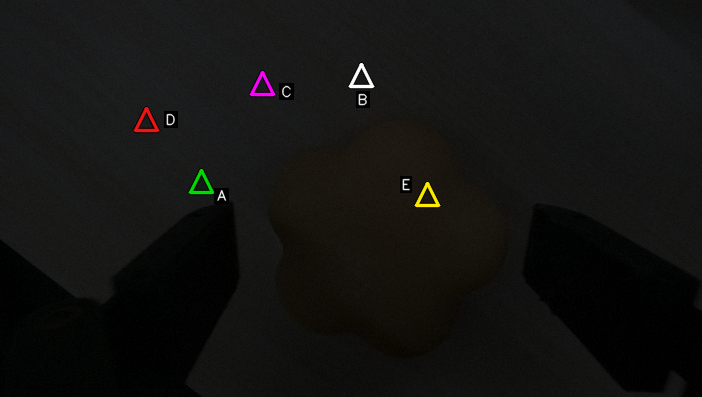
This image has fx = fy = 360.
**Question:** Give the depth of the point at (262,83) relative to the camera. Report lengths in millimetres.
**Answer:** Roughly 122 mm.

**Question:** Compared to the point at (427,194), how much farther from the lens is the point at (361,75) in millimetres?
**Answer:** Roughly 24 mm.

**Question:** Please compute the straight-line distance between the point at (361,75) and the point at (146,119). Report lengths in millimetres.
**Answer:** Roughly 79 mm.

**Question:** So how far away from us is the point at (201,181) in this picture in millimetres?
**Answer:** Roughly 133 mm.

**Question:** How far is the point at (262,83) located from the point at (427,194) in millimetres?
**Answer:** Roughly 69 mm.

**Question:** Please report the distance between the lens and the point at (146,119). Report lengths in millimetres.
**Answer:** Roughly 129 mm.

